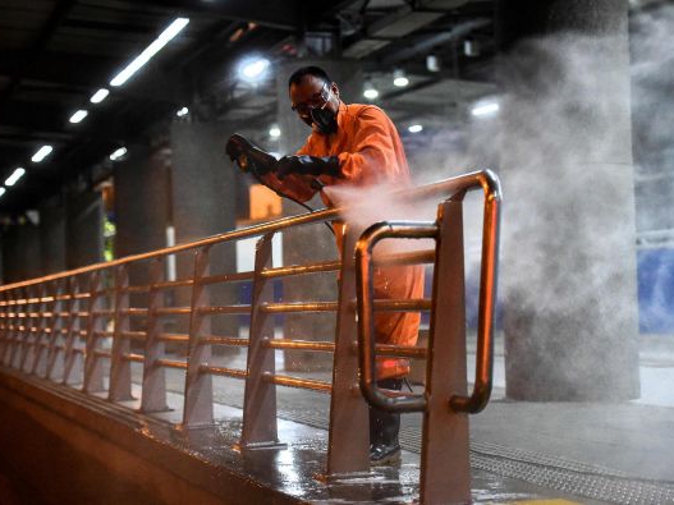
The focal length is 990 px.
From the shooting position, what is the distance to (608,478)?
4.38 meters

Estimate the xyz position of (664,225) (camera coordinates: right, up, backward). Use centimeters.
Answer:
(531, 44, -1612)

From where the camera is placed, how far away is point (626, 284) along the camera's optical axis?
26.1 ft

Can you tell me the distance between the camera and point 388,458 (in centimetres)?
422

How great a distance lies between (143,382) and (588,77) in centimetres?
420

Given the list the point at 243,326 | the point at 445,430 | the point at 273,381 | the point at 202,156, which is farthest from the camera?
the point at 243,326

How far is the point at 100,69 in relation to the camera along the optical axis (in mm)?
17403

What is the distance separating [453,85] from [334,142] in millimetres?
16899

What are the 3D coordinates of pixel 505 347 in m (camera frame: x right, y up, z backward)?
(1.42, -0.80, -8.34)

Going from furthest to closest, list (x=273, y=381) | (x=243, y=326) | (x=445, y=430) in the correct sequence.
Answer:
(x=243, y=326)
(x=273, y=381)
(x=445, y=430)

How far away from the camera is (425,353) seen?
3.42 metres

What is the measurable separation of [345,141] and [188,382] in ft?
6.79

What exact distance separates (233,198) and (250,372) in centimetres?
1436

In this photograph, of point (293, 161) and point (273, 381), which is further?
point (273, 381)

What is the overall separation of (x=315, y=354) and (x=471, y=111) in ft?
40.1

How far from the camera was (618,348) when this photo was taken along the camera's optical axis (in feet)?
25.8

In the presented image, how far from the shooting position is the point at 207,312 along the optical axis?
5.74 meters

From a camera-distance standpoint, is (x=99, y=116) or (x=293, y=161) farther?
(x=99, y=116)

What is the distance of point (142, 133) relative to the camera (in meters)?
22.1

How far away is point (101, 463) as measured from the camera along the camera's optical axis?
679 cm

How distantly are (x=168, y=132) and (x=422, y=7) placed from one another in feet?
30.4

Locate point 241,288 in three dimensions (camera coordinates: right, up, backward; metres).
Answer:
(-2.22, -0.83, -22.97)

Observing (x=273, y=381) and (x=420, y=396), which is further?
(x=273, y=381)
